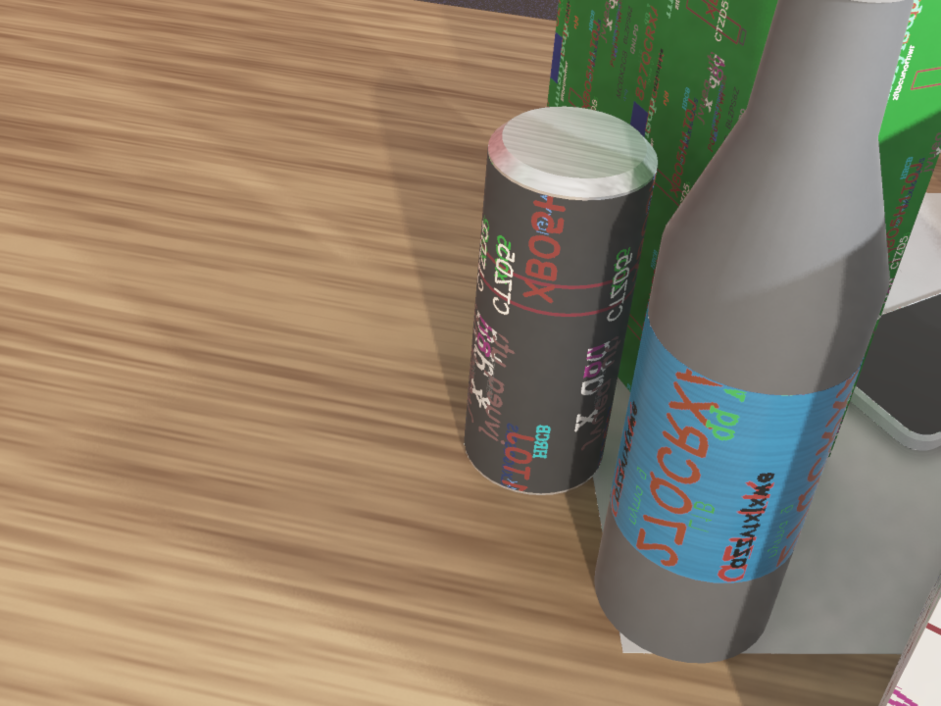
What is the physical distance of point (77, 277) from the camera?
1.671 ft

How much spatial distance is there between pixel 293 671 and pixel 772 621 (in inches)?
6.25

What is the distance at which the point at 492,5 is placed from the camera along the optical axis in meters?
2.78

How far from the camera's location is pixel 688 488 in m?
0.33

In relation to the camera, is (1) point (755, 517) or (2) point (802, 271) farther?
(1) point (755, 517)

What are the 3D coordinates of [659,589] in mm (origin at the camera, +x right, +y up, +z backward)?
(58, -73, -354)

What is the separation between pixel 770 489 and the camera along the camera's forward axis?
1.053 feet

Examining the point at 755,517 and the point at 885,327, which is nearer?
the point at 755,517

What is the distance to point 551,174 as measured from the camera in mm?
340

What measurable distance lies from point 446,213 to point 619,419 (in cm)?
16.2

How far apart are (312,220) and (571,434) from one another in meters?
0.21

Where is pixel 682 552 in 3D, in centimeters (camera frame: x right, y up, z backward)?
(6.3, -5.9, -34.1)

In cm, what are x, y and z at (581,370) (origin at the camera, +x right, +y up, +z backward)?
(3.7, -0.6, -38.3)

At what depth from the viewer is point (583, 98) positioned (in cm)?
45.3

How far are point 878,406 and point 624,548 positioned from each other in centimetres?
16.0

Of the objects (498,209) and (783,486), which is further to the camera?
(498,209)

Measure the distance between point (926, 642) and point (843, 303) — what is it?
0.270 ft

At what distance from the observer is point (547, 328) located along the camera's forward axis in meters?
0.37

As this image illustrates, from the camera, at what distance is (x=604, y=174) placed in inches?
13.46

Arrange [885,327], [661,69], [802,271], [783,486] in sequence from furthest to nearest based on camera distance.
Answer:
[885,327], [661,69], [783,486], [802,271]

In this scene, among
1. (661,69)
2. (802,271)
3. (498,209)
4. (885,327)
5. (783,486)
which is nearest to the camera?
(802,271)

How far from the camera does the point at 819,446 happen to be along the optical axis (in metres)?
0.32

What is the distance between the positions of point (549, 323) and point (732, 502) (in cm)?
8.4
